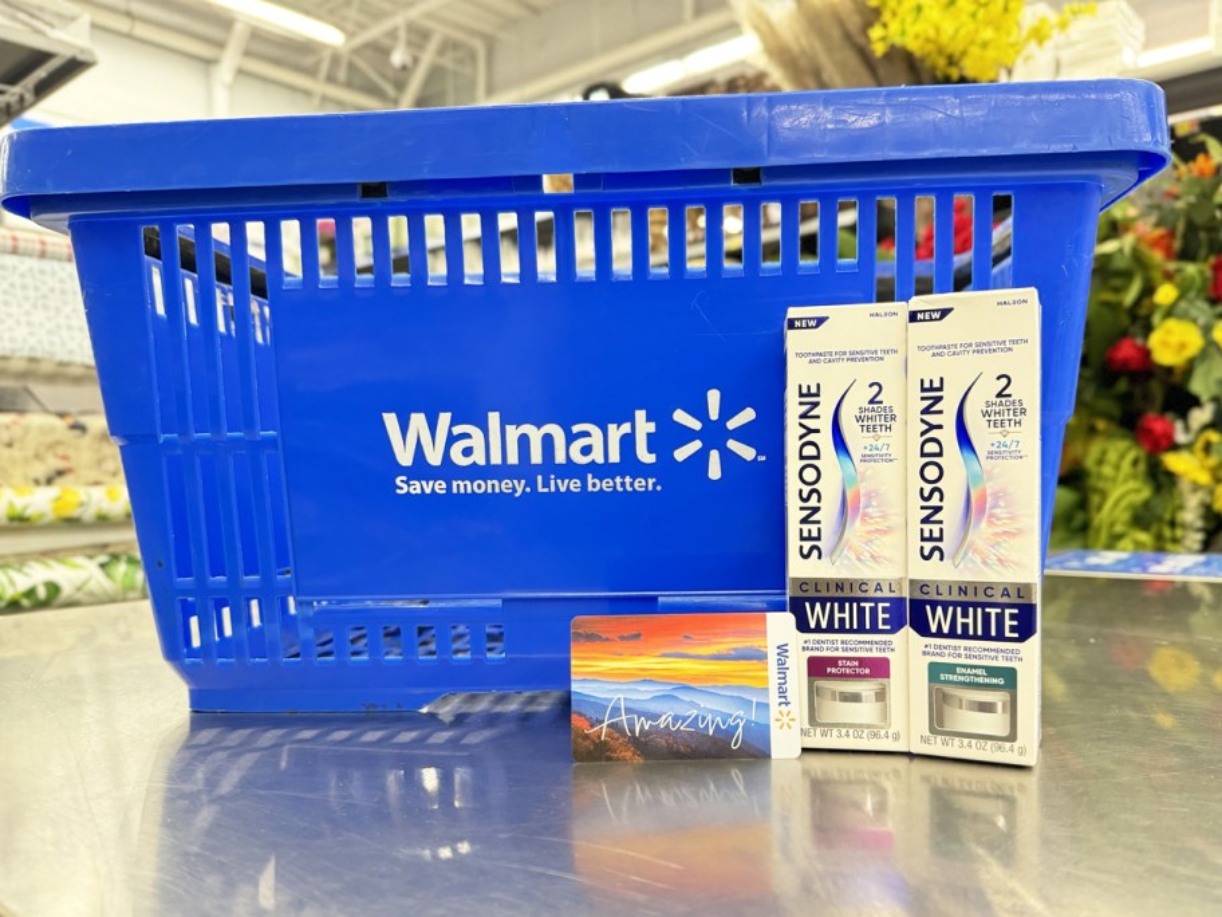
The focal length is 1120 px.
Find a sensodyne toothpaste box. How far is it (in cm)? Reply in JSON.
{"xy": [976, 523], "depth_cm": 40.2}
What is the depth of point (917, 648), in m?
0.412
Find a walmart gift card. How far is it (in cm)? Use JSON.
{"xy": [685, 687], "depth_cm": 43.2}
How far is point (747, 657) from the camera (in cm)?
42.9
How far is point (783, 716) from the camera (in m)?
0.430
